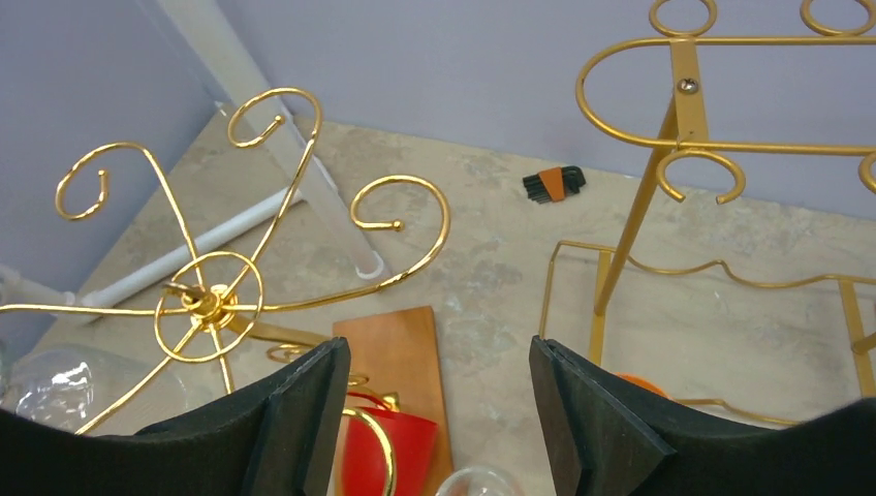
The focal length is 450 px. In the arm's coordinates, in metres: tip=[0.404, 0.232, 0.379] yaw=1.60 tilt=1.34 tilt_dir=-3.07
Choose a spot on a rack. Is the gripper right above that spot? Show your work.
Rack: pixel (683, 140)
Where the gripper would land: (501, 453)
Error right in the image ~ 0.106 m
Error up in the image ~ 0.093 m
Image right, in the arm's axes = (cos(yaw), sin(yaw)) = (cos(1.60), sin(1.60)) = (-0.029, 1.000)
Image up, in the arm's axes = (-sin(yaw), cos(yaw)) = (-1.000, -0.029)
Move = error right * image right + error up * image up = 0.106 * (-0.029, 1.000) + 0.093 * (-1.000, -0.029) = (-0.096, 0.103) m
Goal = tip + move = (0.404, 0.232) + (-0.096, 0.103) = (0.308, 0.335) m
Distance to move = sqrt((-0.096)**2 + 0.103**2) = 0.141 m
Lined up (within 0.02 m)? 0.141 >= 0.02, so no
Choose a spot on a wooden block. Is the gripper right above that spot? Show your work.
Wooden block: pixel (394, 340)
Where the gripper would land: (501, 453)
Error right in the image ~ -0.114 m
Error up in the image ~ 0.118 m
Image right, in the arm's axes = (cos(yaw), sin(yaw)) = (cos(1.60), sin(1.60)) = (-0.029, 1.000)
Image up, in the arm's axes = (-sin(yaw), cos(yaw)) = (-1.000, -0.029)
Move = error right * image right + error up * image up = -0.114 * (-0.029, 1.000) + 0.118 * (-1.000, -0.029) = (-0.115, -0.117) m
Goal = tip + move = (0.404, 0.232) + (-0.115, -0.117) = (0.289, 0.115) m
Distance to move = sqrt((-0.115)**2 + (-0.117)**2) = 0.164 m
Lined up (within 0.02 m)? 0.164 >= 0.02, so no
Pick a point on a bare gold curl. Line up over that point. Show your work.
Bare gold curl: pixel (810, 21)
Where the gripper would land: (501, 453)
Error right in the image ~ 0.190 m
Error up in the image ~ 0.170 m
Image right, in the arm's axes = (cos(yaw), sin(yaw)) = (cos(1.60), sin(1.60)) = (-0.029, 1.000)
Image up, in the arm's axes = (-sin(yaw), cos(yaw)) = (-1.000, -0.029)
Move = error right * image right + error up * image up = 0.190 * (-0.029, 1.000) + 0.170 * (-1.000, -0.029) = (-0.176, 0.185) m
Goal = tip + move = (0.404, 0.232) + (-0.176, 0.185) = (0.228, 0.417) m
Distance to move = sqrt((-0.176)**2 + 0.185**2) = 0.255 m
Lined up before moving (within 0.02 m)? 0.255 >= 0.02, so no
